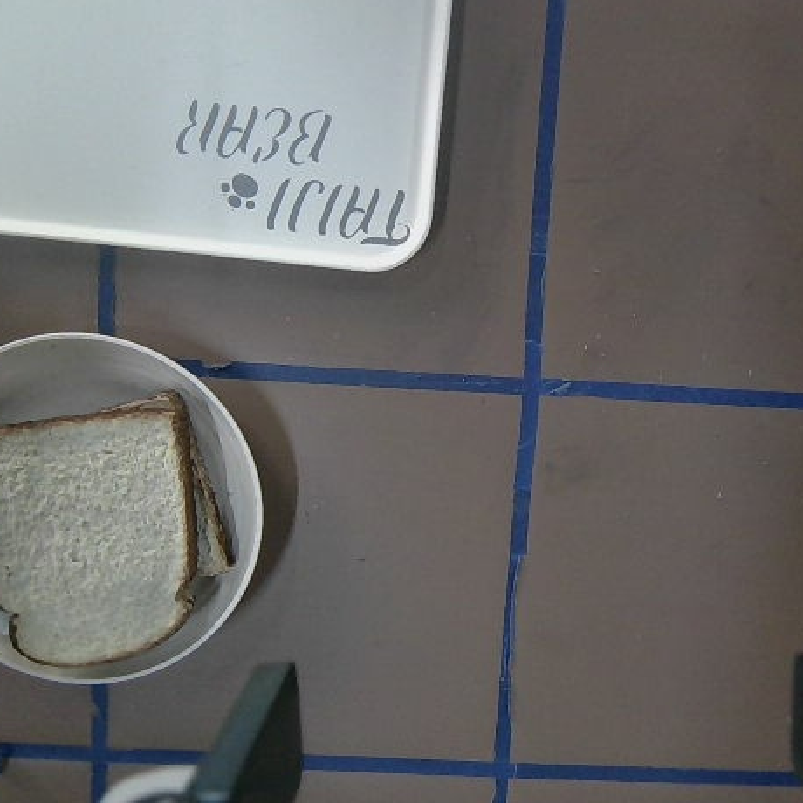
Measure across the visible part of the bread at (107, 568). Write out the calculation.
True span ≈ 13.6 cm
Edge pixels: (78, 416), (124, 656)
Apparent span = √((124 − 78)² + (656 − 416)²) = 244 px
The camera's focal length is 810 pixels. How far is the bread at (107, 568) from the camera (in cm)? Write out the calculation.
Depth = focal length × true span / apparent span = 810 × 13.6 / 244 = 45.1 cm
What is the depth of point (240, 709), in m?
0.127
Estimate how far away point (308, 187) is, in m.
0.458
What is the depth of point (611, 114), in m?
0.461
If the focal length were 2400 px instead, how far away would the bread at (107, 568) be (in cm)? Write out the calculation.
Depth = focal length × true span / apparent span = 2400 × 13.6 / 244 = 133.8 cm
